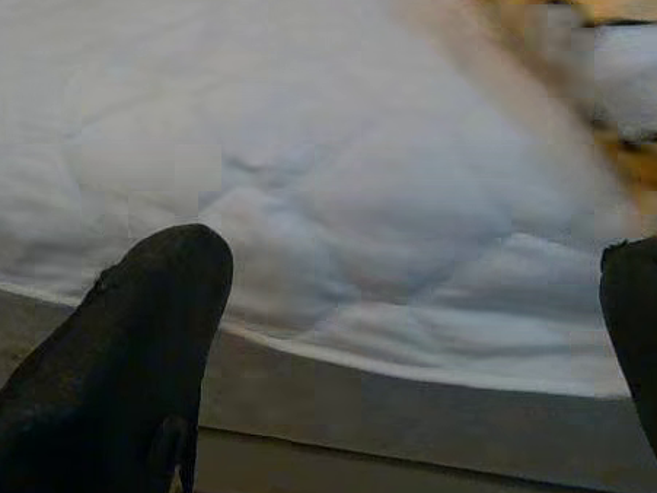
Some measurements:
Camera distance of the spot at pixel (637,134)? Tell me briefly.

The spot at pixel (637,134) sits 29.3 centimetres from the camera.

what depth is the spot at pixel (16,32) at
Tell me briefly.

The distance from the camera to the spot at pixel (16,32) is 52.6 centimetres.

Estimate the camera's range to the spot at pixel (500,183). Tell me briefly.

Seen from the camera, the spot at pixel (500,183) lies at a depth of 34.3 centimetres.

I'd like the distance from the camera to the spot at pixel (447,336). Tell me briefly.

The spot at pixel (447,336) has a depth from the camera of 36.8 centimetres.

